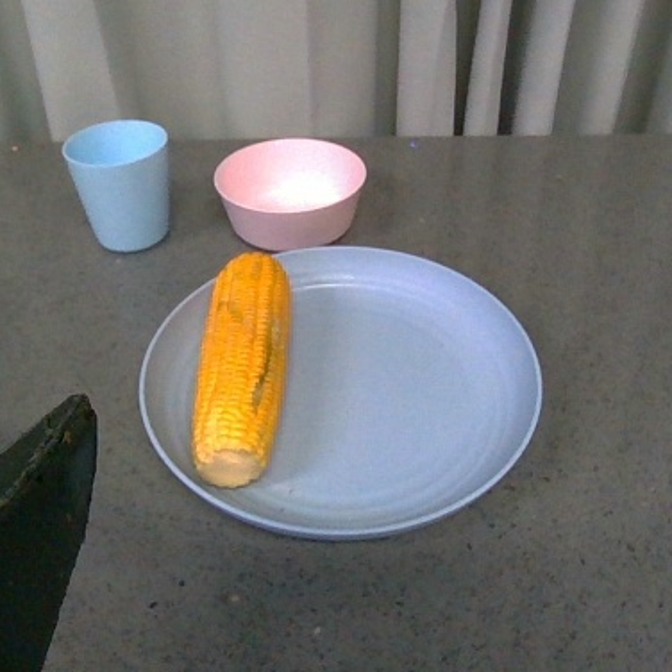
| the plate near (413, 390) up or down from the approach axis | down |
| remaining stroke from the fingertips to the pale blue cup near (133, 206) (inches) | 15 |
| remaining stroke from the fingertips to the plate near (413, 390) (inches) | 10 |
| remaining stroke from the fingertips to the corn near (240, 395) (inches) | 8 |
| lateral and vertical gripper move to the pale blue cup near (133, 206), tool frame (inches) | left: 6 / down: 6 |
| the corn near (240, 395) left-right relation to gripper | left |
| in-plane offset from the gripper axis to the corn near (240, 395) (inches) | left: 2 / down: 7 |
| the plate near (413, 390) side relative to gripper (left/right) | right |
